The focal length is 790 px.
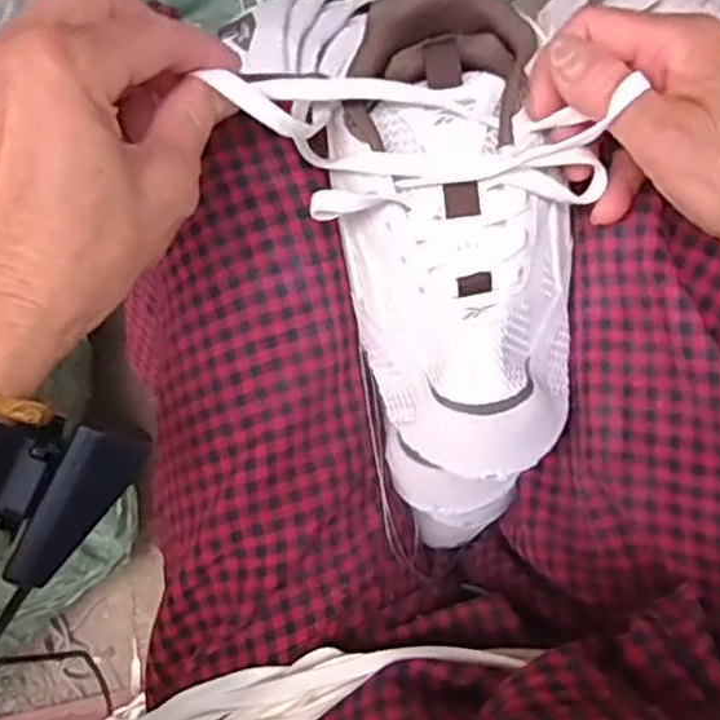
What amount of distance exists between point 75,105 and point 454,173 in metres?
0.16

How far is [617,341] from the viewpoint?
0.37m

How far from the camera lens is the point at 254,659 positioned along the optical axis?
1.165 ft

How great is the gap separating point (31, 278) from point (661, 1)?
63.3 centimetres

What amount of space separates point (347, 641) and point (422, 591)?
0.171ft

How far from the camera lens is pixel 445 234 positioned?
352 millimetres

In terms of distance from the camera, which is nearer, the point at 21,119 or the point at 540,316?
the point at 21,119

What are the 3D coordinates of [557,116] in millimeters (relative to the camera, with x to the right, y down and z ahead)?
(81, -99, 342)

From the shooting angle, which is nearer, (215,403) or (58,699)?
(215,403)

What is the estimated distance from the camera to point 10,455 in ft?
0.90

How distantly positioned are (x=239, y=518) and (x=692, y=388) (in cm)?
20.9

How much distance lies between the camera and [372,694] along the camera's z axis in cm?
31.1

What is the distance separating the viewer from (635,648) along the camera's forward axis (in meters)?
0.28

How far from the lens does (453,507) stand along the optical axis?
40.8cm

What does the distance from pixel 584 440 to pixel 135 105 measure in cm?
24.3

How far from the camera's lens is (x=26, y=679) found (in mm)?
742

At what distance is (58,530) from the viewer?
0.944 ft

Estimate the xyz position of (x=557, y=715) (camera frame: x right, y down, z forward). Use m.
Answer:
(0.061, 0.109, 0.234)

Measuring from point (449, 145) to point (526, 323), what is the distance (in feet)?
0.28

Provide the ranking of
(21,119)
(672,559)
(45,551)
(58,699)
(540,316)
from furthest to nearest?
(58,699) → (540,316) → (672,559) → (45,551) → (21,119)

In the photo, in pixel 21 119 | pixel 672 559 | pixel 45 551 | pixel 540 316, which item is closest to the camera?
pixel 21 119

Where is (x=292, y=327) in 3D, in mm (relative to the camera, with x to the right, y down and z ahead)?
(-31, -14, 371)

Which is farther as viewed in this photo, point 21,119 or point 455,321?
point 455,321
